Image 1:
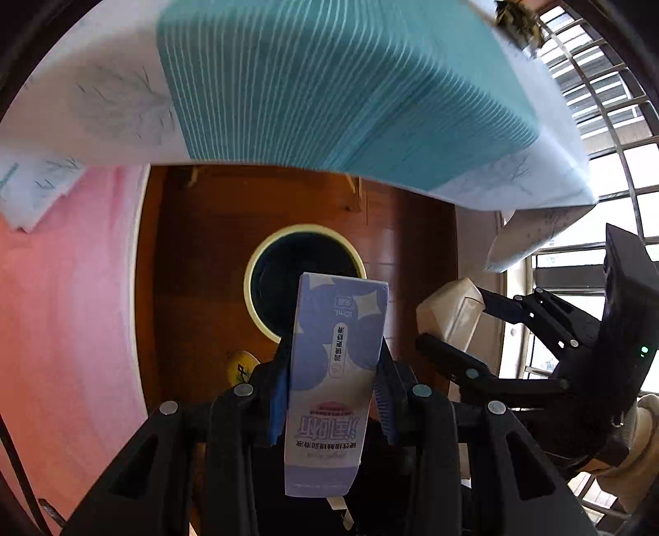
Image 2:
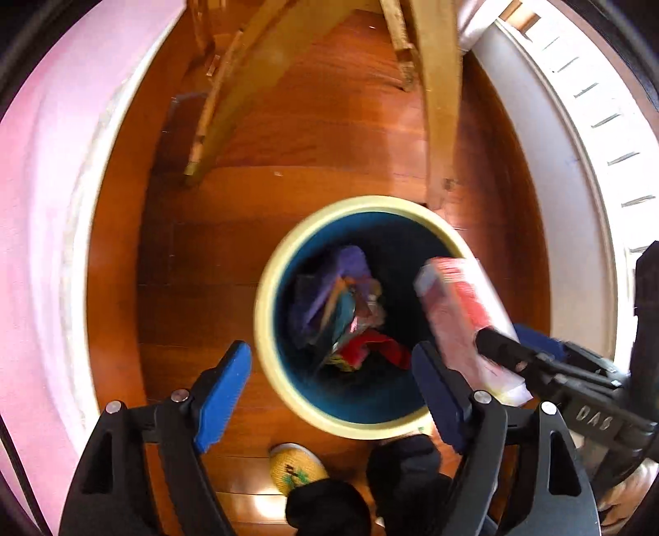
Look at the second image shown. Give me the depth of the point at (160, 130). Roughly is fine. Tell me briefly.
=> The depth is 29 cm.
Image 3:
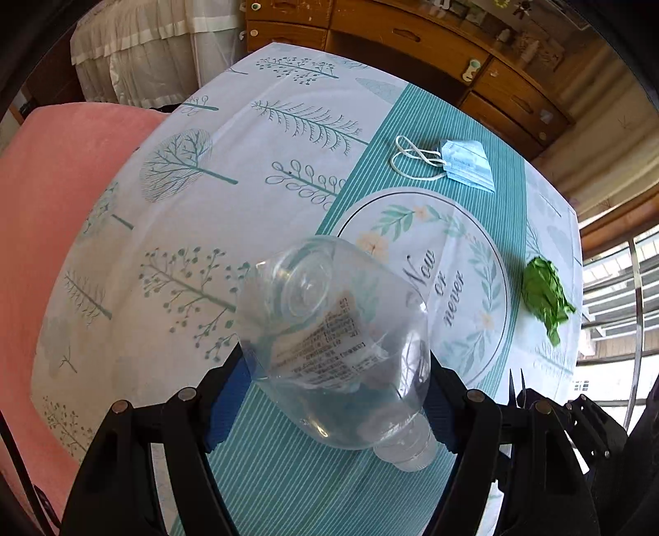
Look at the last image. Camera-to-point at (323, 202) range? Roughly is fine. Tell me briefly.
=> Roughly 22 cm.
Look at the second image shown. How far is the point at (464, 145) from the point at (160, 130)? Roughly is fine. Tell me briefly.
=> Best guess: 73 cm.
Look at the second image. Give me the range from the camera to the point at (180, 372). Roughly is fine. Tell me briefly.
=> Close to 40 cm.
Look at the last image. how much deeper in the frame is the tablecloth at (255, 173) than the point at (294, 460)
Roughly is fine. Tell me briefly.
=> Approximately 5 cm.
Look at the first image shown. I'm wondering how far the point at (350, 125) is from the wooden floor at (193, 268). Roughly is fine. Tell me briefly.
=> About 63 cm.
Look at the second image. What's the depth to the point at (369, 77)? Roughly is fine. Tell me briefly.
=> The depth is 54 cm.
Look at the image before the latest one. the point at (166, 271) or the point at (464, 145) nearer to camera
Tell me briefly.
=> The point at (166, 271) is closer to the camera.
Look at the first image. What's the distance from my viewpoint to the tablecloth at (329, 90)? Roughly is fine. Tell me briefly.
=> The camera is 10 cm from the tablecloth at (329, 90).
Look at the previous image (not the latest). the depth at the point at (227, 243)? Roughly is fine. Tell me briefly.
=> The depth is 44 cm.
